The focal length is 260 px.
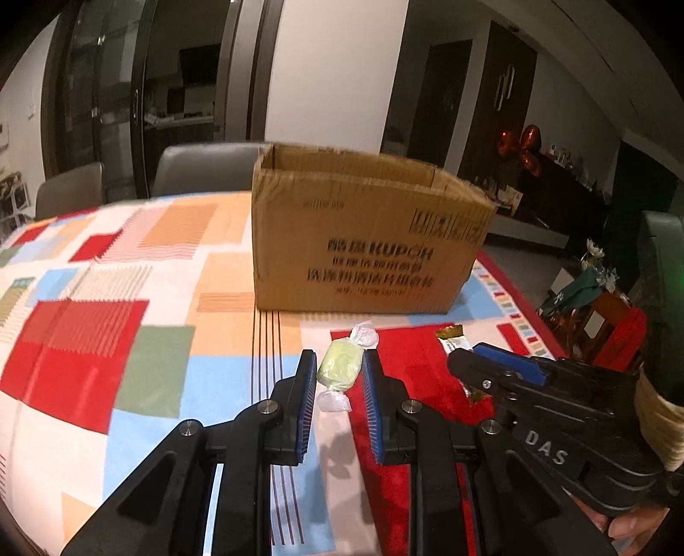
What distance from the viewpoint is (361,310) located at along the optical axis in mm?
290

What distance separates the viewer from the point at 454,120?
6.784ft

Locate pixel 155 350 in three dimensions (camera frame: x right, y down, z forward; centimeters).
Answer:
(-18.3, 6.0, 21.2)

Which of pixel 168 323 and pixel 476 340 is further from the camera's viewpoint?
pixel 476 340

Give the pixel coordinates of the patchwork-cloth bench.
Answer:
(107,325)

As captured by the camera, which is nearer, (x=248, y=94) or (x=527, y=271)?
(x=248, y=94)

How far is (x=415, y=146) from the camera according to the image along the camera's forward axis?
9.417 feet

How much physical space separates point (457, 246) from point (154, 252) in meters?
0.414

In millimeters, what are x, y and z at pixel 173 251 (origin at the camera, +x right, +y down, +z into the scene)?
(-250, -60, 340)

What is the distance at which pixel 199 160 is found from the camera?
537 mm

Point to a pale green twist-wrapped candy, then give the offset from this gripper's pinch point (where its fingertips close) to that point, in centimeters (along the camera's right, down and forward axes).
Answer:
(340, 368), offset (0.1, 0.1, -1.3)

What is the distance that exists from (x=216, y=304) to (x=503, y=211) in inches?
101.02

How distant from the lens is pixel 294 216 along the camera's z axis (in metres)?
0.206

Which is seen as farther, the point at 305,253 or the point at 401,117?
the point at 401,117

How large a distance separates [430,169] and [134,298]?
0.432m

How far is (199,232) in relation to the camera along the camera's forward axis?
0.389 meters

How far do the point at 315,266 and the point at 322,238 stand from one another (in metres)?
0.030

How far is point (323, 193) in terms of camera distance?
0.196m

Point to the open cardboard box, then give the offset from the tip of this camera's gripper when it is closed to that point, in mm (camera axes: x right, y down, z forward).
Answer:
(359, 235), offset (19, -83, 95)

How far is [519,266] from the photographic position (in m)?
2.146
